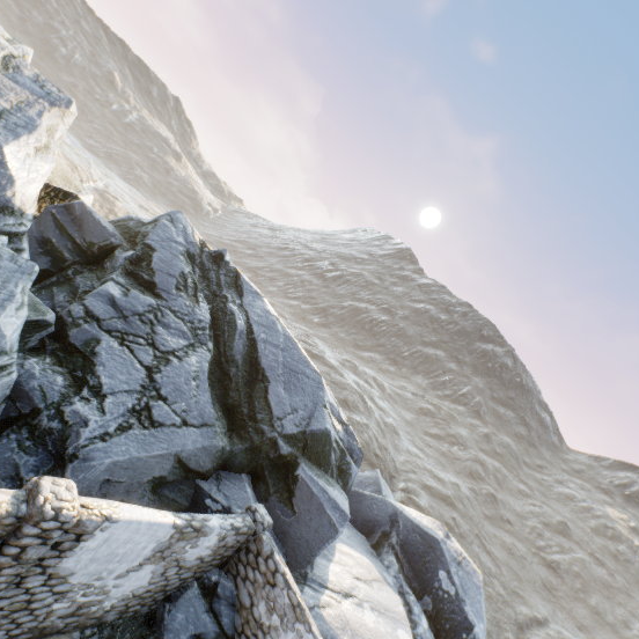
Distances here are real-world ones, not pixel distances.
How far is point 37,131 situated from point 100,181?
73716 millimetres

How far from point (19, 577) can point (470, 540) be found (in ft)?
131

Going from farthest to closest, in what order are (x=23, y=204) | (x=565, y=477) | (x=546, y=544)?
1. (x=565, y=477)
2. (x=546, y=544)
3. (x=23, y=204)

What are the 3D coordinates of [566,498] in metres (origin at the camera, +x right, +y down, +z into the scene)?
(41.27, 29.90, 65.67)

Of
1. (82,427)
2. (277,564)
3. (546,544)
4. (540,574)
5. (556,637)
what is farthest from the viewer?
(546,544)

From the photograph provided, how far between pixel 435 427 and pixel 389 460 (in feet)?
83.8

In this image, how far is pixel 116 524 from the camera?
20.9 ft

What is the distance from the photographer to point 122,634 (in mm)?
8150

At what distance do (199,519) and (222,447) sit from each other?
10.1 feet

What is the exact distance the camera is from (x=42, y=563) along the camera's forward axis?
19.0ft

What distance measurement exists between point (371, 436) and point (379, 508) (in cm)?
1771

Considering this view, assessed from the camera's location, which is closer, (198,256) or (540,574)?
(198,256)

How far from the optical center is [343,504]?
13.4 m

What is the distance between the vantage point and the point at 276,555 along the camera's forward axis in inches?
383

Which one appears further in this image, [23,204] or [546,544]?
[546,544]

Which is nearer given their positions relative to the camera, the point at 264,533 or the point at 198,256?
the point at 264,533

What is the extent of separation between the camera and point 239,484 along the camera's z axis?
39.5 feet

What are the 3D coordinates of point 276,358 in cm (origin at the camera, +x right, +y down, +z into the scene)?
(-179, 155, 1495)

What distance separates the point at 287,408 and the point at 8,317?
29.2ft

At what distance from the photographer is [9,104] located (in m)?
11.7

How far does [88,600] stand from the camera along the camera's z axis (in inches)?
282

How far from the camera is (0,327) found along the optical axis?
7714 millimetres

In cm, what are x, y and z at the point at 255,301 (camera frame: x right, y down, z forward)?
(-284, -80, 1603)
